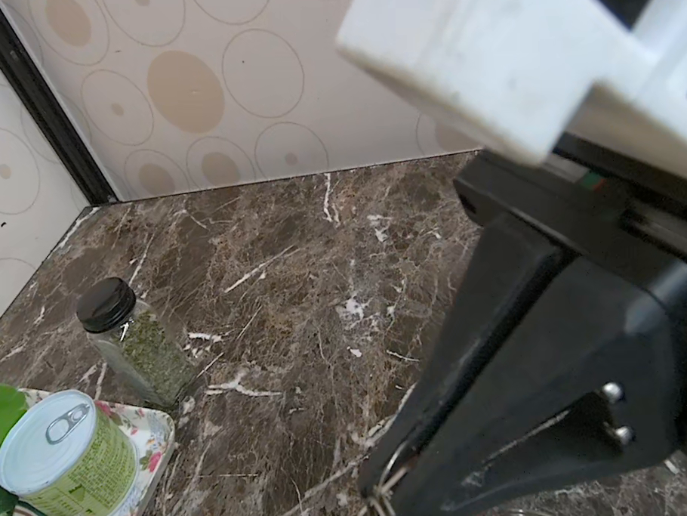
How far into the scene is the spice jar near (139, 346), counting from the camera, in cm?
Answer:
39.0 cm
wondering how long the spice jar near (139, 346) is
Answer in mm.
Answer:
113 mm
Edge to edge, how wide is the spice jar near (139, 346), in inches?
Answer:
2.0 in
